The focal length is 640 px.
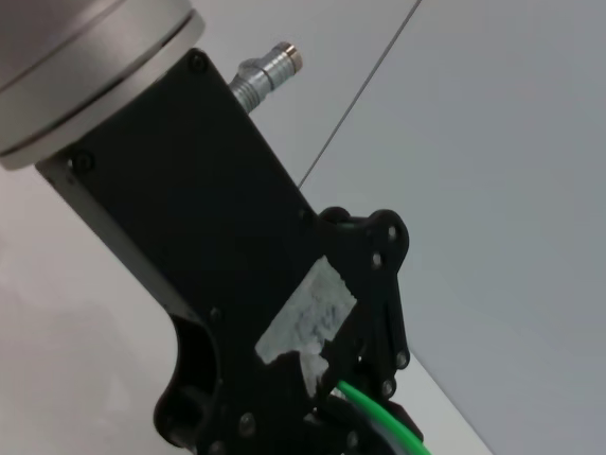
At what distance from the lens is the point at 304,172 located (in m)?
0.60

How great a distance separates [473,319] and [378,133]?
17.5 cm

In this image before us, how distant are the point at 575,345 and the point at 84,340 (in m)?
0.34

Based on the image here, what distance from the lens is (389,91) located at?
21.27 inches

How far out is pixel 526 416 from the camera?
49.9cm

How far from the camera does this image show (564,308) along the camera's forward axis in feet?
1.53

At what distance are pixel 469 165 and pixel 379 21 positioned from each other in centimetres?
14.0

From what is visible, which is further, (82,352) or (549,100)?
(549,100)

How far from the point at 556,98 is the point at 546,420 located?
238 millimetres

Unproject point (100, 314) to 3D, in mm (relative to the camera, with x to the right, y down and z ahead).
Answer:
(-101, 43, 325)

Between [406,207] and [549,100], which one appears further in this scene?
[406,207]

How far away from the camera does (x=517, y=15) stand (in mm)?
465

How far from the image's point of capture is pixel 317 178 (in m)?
0.60

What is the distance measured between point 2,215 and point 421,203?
0.33 meters

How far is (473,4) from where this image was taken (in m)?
0.49

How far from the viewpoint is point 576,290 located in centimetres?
45.7

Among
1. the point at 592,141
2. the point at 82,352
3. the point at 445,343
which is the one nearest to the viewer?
the point at 82,352

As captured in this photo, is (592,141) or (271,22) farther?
(271,22)

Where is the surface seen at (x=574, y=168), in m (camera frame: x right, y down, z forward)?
(0.188, -0.041, 0.445)

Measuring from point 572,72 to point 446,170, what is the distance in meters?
0.12

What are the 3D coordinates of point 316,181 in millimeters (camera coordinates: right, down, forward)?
(12, -43, 602)

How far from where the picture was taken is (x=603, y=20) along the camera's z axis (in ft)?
1.40

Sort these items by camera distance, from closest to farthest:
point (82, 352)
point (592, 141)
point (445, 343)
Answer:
point (82, 352) → point (592, 141) → point (445, 343)
